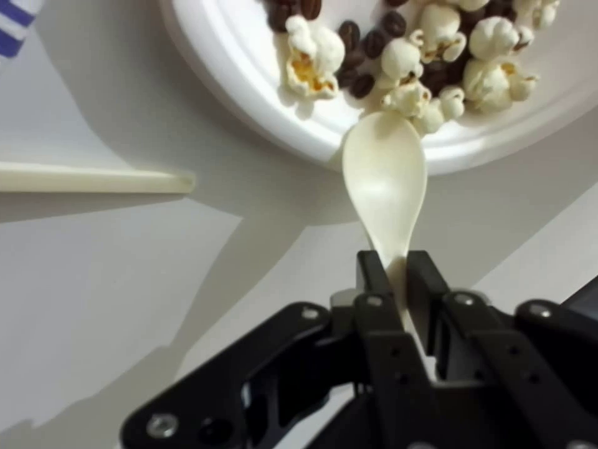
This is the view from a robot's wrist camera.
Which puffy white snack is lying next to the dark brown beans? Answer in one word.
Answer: Popcorn
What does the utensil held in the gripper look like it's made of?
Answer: Cream-coloured plastic
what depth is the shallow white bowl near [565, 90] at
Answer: 20.2 cm
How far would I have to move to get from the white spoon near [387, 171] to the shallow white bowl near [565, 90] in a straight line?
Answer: 9.5 cm
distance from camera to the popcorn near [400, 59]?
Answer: 17.2 cm
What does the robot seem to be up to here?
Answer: It seems to be using a spoon to scoop or move food on a plate.
